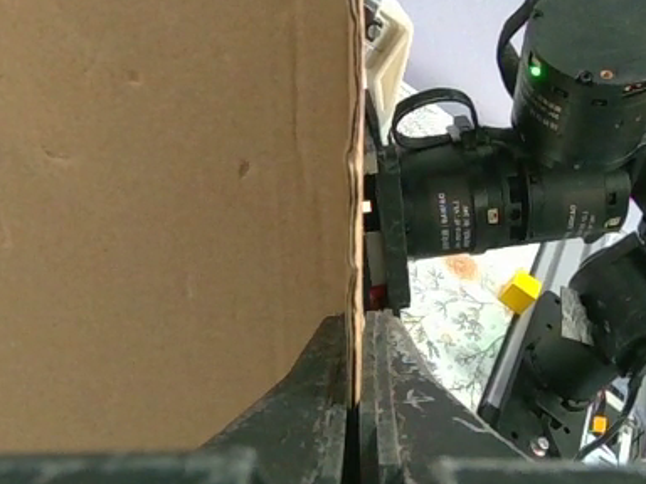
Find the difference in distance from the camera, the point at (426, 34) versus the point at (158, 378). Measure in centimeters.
Approximately 66.8 centimetres

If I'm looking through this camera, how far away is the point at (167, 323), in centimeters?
Approximately 15.0 centimetres

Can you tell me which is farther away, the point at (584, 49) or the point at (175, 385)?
The point at (584, 49)

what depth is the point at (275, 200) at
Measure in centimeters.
Approximately 13.8 centimetres

